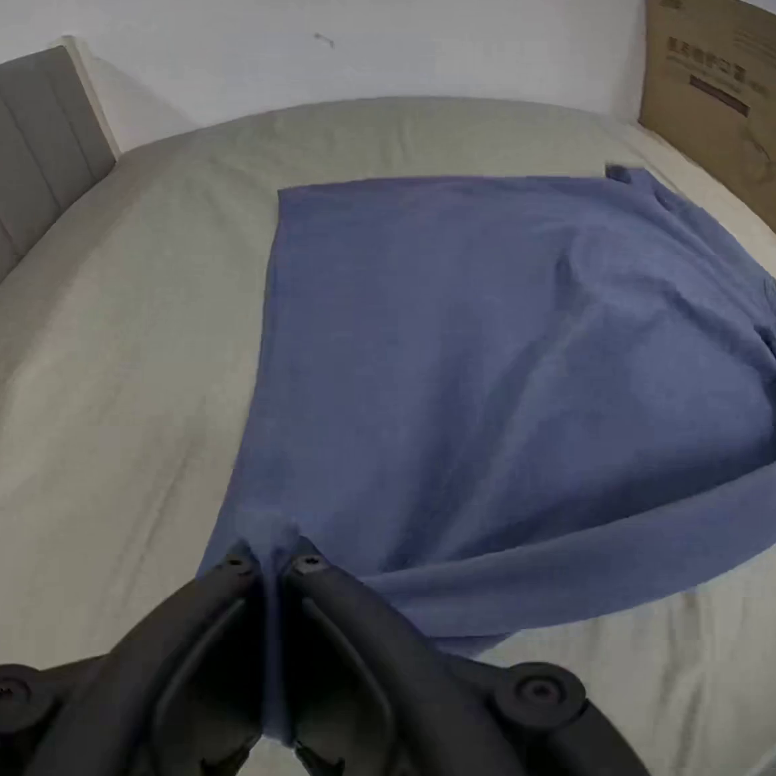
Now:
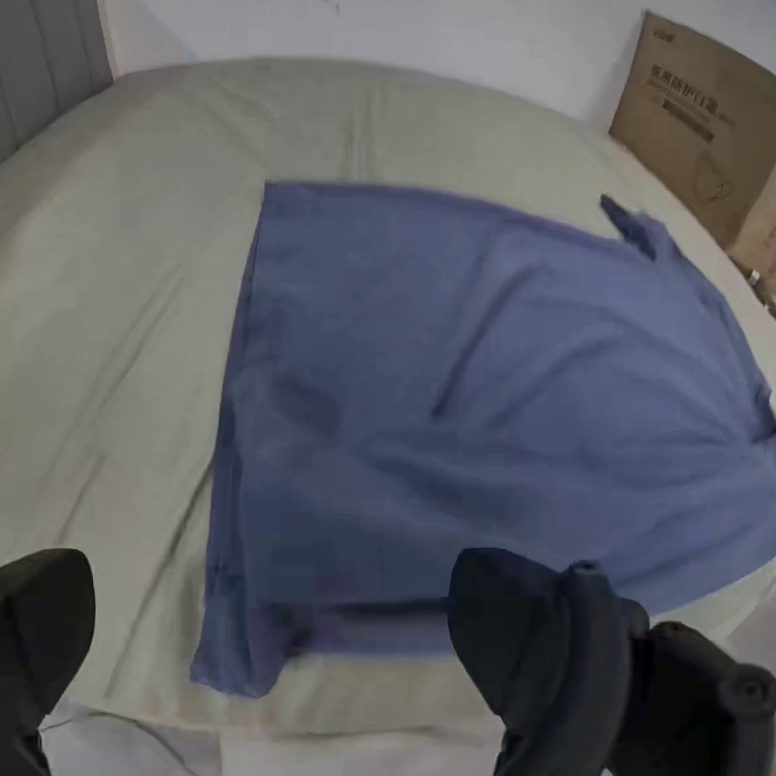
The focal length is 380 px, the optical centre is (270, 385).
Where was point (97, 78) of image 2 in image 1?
[95, 164]
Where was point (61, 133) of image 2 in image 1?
[62, 238]
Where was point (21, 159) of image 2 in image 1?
[24, 272]
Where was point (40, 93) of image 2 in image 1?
[36, 194]
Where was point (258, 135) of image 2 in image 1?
[253, 224]
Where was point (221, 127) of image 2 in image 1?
[215, 218]
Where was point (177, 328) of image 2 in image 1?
[170, 524]
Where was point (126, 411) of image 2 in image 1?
[127, 620]
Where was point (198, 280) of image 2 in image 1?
[189, 455]
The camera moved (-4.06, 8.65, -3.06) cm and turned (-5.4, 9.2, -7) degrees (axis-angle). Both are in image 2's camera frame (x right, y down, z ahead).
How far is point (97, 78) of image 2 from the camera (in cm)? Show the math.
Same point in image 1: (95, 164)
Lens distortion: too large to triangulate
Estimated depth ≈ 66.4 cm
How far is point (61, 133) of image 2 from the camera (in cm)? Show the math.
Same point in image 1: (62, 238)
Lens distortion: too large to triangulate
Estimated depth ≈ 49.1 cm
